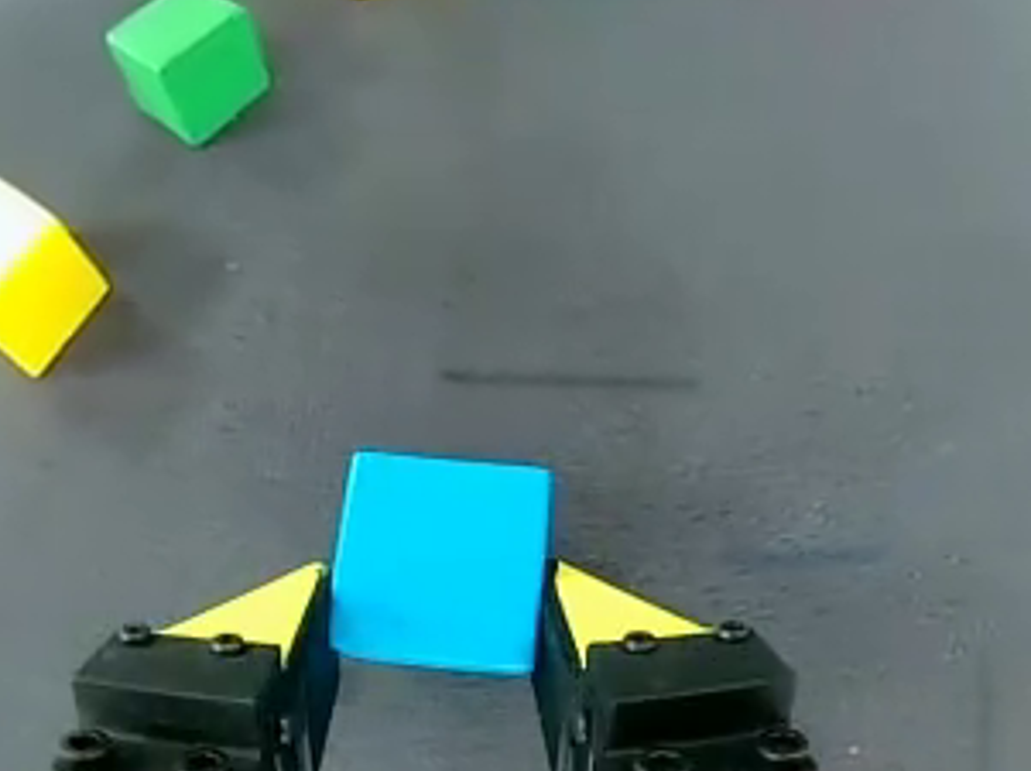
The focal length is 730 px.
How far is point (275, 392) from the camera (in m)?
0.151
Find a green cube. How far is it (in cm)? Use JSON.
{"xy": [190, 46], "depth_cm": 16.6}
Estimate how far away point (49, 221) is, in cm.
14.1
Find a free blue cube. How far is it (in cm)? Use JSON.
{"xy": [443, 539], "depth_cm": 10.0}
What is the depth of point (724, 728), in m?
0.063
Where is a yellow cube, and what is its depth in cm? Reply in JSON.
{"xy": [8, 265], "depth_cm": 13.5}
